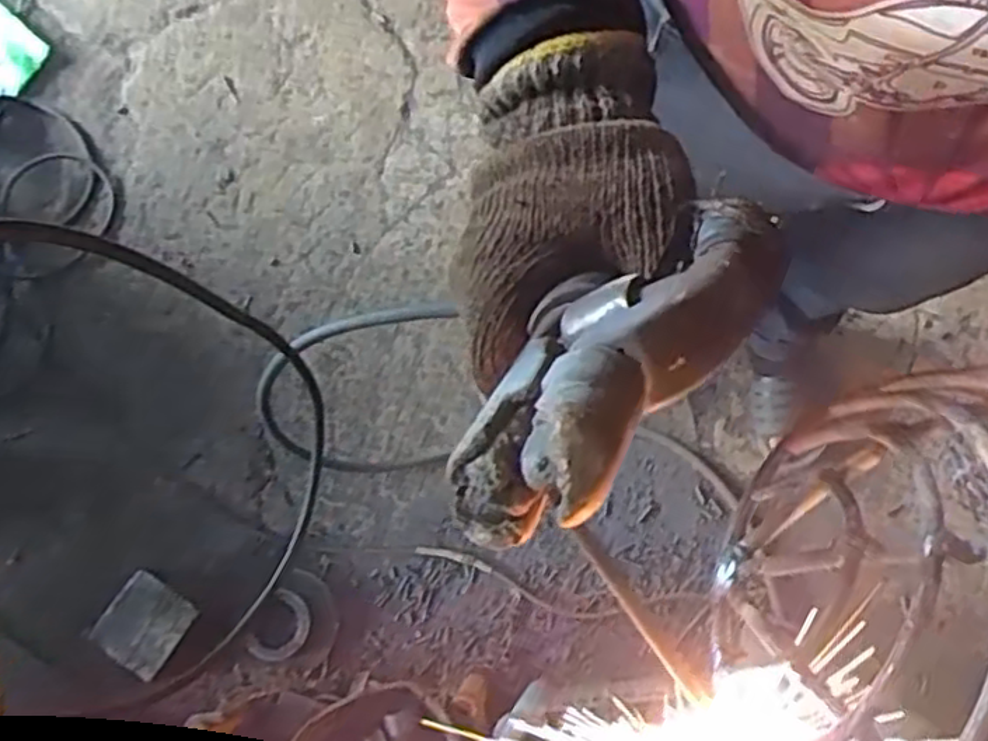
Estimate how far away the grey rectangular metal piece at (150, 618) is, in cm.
102.2
